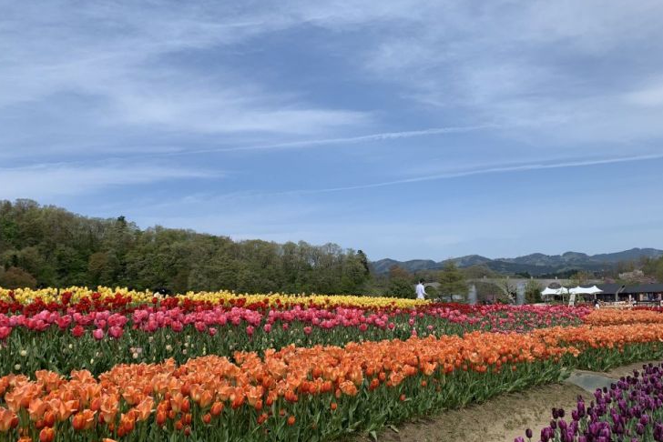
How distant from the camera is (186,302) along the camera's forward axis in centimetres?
1112

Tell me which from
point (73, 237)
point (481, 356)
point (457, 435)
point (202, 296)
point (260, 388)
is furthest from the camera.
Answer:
point (73, 237)

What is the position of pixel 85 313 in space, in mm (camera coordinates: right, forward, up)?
(-3858, 9791, -1455)

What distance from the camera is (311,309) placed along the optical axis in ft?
35.8

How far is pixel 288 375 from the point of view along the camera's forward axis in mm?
5403

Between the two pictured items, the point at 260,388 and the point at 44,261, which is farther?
the point at 44,261

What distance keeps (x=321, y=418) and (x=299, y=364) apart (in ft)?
2.15

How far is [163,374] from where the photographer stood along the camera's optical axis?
191 inches

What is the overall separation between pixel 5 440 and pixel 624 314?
19731 mm

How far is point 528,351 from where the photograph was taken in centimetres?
862

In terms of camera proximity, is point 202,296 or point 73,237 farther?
point 73,237

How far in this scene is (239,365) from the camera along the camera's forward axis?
799cm

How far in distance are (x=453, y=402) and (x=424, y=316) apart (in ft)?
24.4

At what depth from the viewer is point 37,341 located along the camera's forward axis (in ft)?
25.9

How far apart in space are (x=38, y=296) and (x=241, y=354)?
773 centimetres

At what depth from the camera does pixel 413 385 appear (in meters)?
6.82

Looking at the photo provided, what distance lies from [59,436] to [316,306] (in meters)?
11.2

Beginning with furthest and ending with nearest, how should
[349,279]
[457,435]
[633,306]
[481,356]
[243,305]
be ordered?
[349,279]
[633,306]
[243,305]
[481,356]
[457,435]

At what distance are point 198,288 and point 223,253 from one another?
6.74m

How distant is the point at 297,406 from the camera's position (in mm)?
5521

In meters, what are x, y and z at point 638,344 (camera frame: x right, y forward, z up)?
(6.18, 12.05, -2.48)

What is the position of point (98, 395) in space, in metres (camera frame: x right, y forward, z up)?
(-1.58, 4.22, -1.19)

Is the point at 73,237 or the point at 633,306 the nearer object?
the point at 633,306
